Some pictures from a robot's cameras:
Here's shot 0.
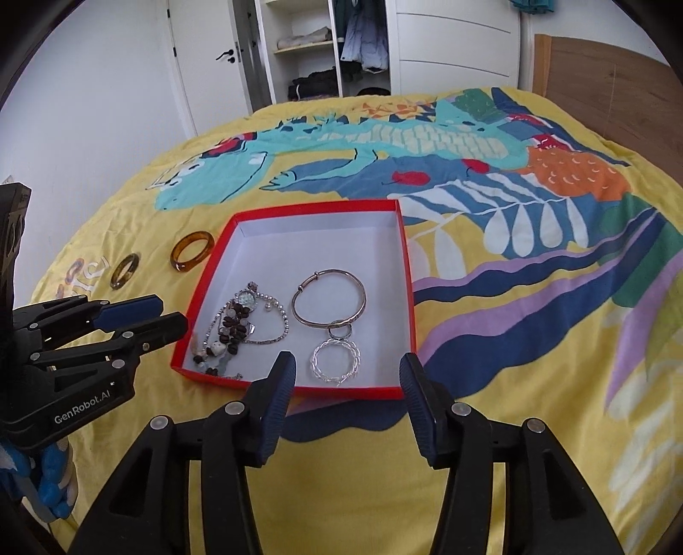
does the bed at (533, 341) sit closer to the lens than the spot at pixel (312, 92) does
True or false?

True

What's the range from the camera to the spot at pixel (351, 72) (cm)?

About 111.2 centimetres from the camera.

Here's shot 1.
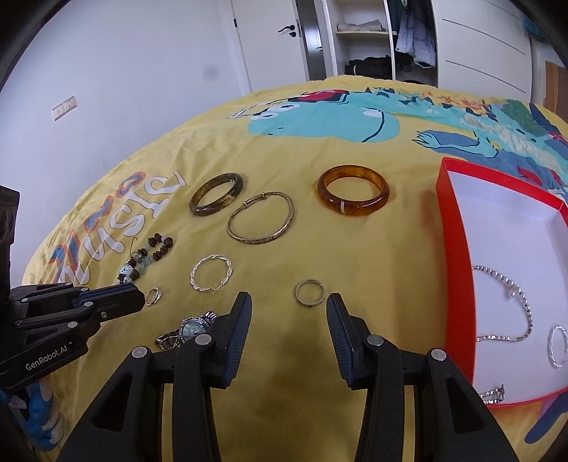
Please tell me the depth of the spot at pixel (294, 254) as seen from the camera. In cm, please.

Around 17.4 centimetres.

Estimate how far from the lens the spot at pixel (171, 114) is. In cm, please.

That's 132.3 centimetres.

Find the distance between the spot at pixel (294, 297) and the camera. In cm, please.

About 14.7 centimetres from the camera.

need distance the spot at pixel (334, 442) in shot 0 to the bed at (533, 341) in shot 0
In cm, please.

Looks like 18.7 centimetres.

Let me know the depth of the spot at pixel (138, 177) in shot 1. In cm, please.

Depth: 36.7 centimetres.

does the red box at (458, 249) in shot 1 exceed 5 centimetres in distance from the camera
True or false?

True

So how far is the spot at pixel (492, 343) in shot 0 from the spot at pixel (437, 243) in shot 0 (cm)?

12.8 centimetres

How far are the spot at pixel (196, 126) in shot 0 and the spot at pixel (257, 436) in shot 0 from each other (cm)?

It comes to 260.0 centimetres.

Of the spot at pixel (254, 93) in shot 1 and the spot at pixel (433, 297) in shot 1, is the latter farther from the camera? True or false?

False

